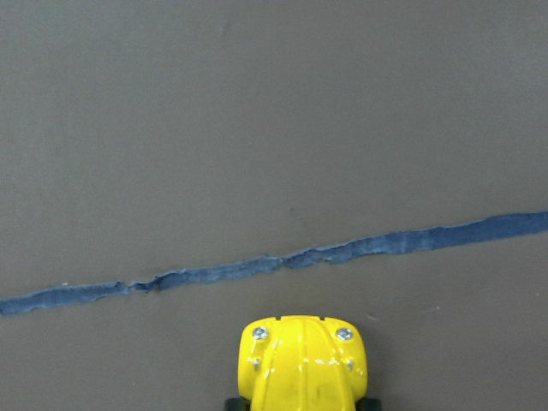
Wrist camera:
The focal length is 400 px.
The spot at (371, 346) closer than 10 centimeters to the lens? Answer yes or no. no
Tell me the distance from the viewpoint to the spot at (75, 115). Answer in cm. 17.8 centimeters
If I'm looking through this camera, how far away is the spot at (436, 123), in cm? 17.3 centimeters
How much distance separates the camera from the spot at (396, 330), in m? 0.166 meters
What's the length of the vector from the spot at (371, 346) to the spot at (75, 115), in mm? 163 millimeters
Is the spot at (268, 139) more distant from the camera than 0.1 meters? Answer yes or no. yes
